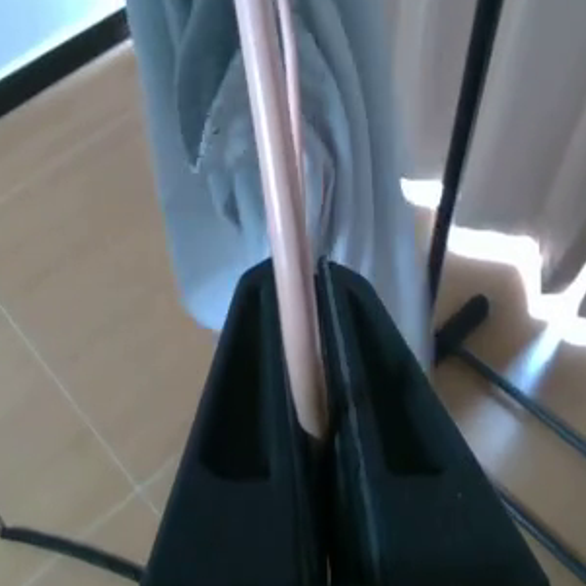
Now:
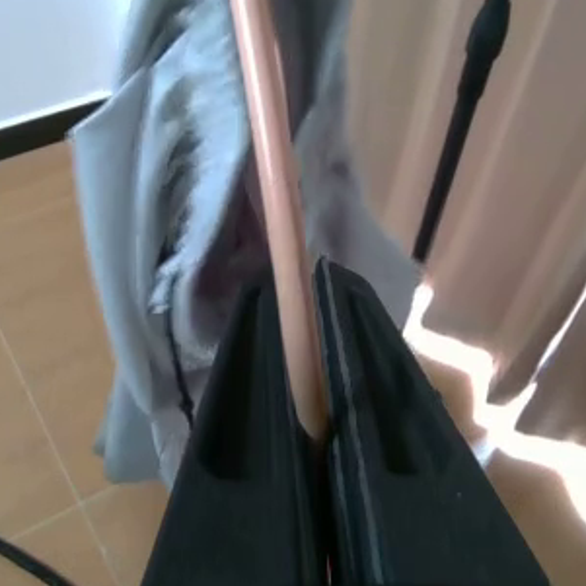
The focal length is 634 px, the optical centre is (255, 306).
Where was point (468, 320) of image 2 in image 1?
[507, 210]
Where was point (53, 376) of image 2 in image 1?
[81, 361]
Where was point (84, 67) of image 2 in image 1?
[27, 12]
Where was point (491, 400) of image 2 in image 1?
[546, 289]
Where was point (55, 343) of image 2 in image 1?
[74, 325]
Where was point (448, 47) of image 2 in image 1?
out of view
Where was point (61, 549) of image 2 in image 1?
[134, 537]
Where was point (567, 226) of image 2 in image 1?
out of view
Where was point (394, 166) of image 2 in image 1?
[396, 56]
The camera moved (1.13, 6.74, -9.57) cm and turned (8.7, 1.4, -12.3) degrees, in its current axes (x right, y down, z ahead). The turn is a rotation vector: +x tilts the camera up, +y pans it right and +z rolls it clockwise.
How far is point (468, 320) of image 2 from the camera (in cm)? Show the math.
Match in image 1: (507, 210)
Lens distortion: small
With the camera's turn undone = (507, 210) rotated by (-8.7, -1.4, 12.3) degrees = (492, 360)
Parallax in y = 360 - 320 = 40 px
Pixels from centre = 360 - 306 = 54 px
Depth = (focal length * move down - pixels from centre * move ahead) / parallax = (634 * 6.74 - 54 * (-9.57)) / 40 = (4273.16 - (-516.78)) / 40 = 4789.94 / 40 = 119.7 cm
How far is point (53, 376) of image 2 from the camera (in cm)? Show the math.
Match in image 1: (81, 361)
Lens distortion: small
With the camera's turn undone = (81, 361) rotated by (-8.7, -1.4, 12.3) degrees = (42, 418)
Parallax in y = 418 - 376 = 42 px
Pixels from centre = 418 - 306 = 112 px
Depth = (focal length * move down - pixels from centre * move ahead) / parallax = (634 * 6.74 - 112 * (-9.57)) / 42 = (4273.16 - (-1071.84)) / 42 = 5345 / 42 = 127.3 cm
